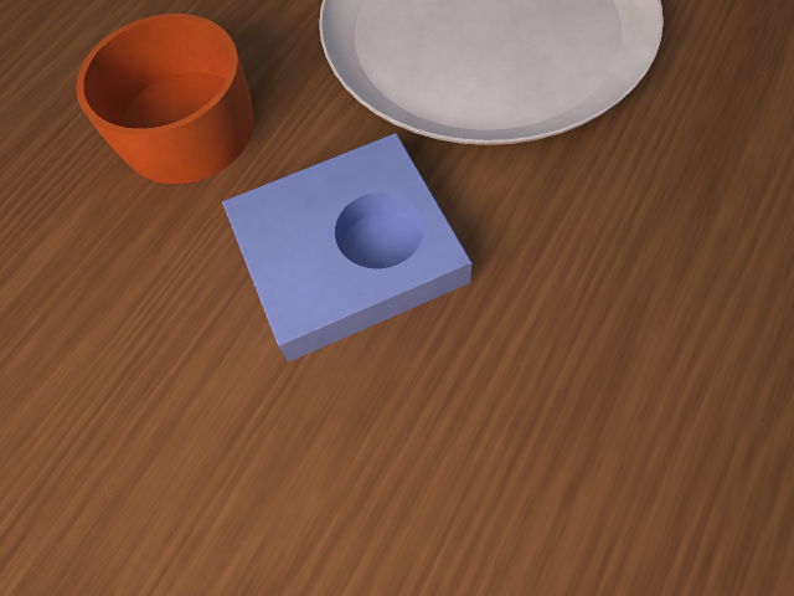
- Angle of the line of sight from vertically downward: 26 deg
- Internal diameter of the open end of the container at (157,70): 7 cm
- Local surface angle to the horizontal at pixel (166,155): 87 deg
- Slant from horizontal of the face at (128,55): 88 deg
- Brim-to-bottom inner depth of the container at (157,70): 3 cm
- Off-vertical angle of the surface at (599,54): 90 deg
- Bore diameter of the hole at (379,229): 4 cm
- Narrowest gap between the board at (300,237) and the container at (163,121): 3 cm
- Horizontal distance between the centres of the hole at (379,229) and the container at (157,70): 12 cm
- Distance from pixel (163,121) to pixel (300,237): 11 cm
